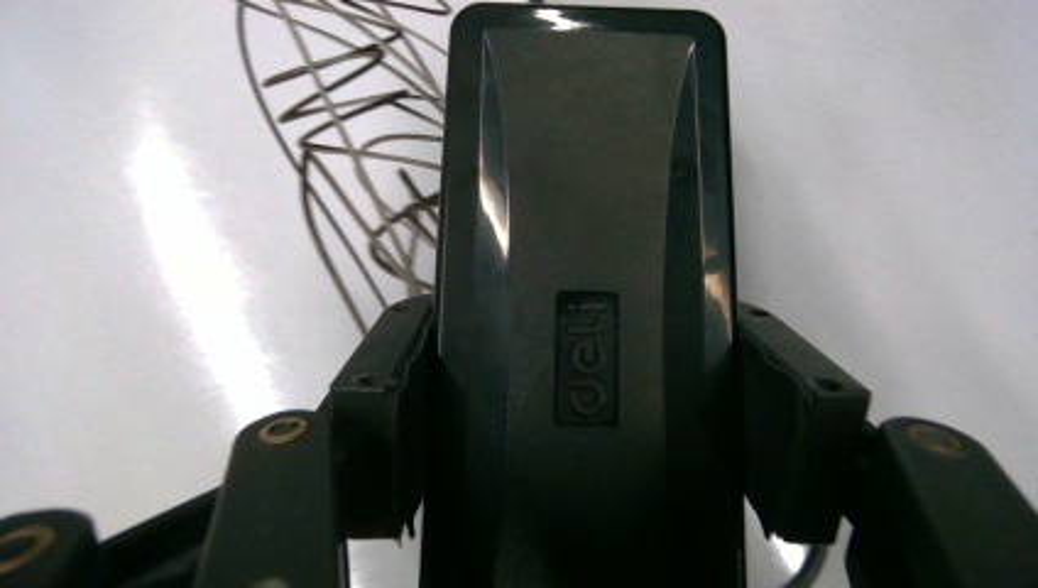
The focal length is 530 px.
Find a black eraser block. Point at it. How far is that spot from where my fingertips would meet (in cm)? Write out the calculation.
Where the fingertips would meet: at (559, 334), depth ≈ 11.2 cm
Black eraser block: at (588, 305), depth ≈ 7.4 cm
Forward = object depth - fingertip depth = 7.4 - 11.2 = -3.8 cm
Right of the fingertips ≈ 0.1 cm
Down from the fingertips ≈ -0.7 cm
Straight-line distance = √(forward² + right² + down²) = √((-3.8)² + 0.1² + (-0.7)²) = 3.9 cm
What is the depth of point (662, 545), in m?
0.071
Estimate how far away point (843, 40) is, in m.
0.130
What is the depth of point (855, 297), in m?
0.120
